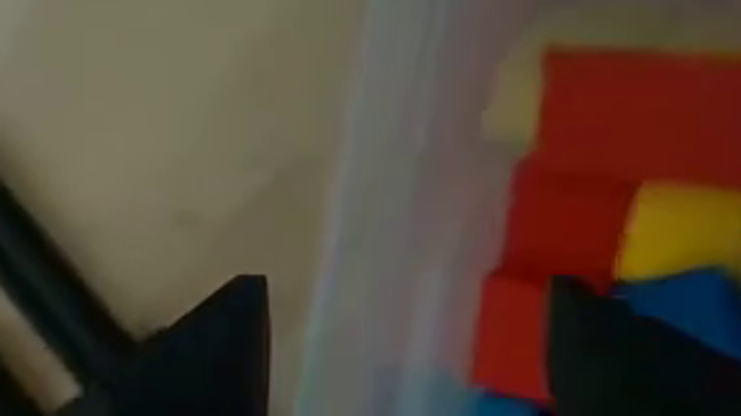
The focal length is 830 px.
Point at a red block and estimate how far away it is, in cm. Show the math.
Pixel: (652, 114)
Edges: (665, 178), (674, 55)
Apparent span = sqrt((674 - 665)^2 + (178 - 55)^2) = 123 px
Physical span ≈ 2.8 cm
Depth = focal length * physical span / apparent span = 830 * 2.8 / 123 = 18.9 cm
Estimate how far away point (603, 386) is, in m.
0.086
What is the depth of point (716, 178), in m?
0.182
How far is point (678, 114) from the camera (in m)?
0.187
